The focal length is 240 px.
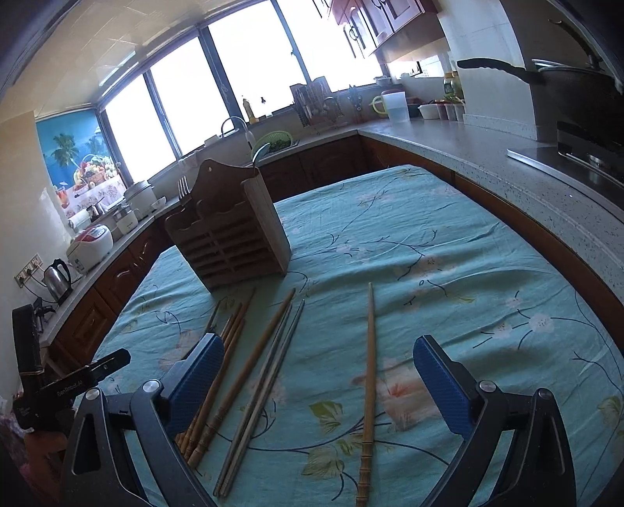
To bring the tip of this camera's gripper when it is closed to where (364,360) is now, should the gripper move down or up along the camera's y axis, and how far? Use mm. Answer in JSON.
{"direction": "down", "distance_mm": 32}

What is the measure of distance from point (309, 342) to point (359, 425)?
0.084 m

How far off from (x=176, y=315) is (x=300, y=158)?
3.260 ft

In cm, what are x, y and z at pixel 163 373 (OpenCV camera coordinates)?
(-17.2, 11.9, 21.1)

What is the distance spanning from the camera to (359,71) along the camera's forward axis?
1410 mm

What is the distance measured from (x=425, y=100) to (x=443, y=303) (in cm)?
149.0

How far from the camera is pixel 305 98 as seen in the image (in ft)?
4.299

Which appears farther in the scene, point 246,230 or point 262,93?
point 262,93

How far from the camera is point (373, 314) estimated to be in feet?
0.637

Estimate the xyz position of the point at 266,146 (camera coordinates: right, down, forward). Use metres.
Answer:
(-0.281, -0.674, 1.198)

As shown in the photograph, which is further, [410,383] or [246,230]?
[246,230]

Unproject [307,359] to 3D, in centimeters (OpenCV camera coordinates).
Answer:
(-0.8, 7.3, 18.2)

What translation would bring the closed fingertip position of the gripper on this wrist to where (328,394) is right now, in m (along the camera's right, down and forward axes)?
(0.007, 0.052, 0.022)

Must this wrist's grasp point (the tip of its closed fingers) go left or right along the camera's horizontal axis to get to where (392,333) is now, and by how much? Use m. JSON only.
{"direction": "right", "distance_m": 0.057}

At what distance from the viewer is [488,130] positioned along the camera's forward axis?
17.42 inches

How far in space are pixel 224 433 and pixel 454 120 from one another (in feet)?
3.284

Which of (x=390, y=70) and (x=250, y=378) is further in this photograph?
(x=390, y=70)

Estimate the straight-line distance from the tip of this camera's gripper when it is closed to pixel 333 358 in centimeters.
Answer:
5.8

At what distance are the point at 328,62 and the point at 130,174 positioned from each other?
1.902 meters

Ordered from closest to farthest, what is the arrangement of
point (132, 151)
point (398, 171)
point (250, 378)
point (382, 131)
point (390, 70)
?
point (250, 378)
point (398, 171)
point (382, 131)
point (390, 70)
point (132, 151)

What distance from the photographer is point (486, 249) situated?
20.2 centimetres

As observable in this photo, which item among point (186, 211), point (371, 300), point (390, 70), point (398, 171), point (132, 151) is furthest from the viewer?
point (132, 151)

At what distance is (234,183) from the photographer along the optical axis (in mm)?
273

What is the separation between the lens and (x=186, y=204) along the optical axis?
0.943 ft

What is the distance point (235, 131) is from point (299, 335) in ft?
5.552

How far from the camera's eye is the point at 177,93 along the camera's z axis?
1281mm

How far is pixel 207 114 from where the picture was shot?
4.754ft
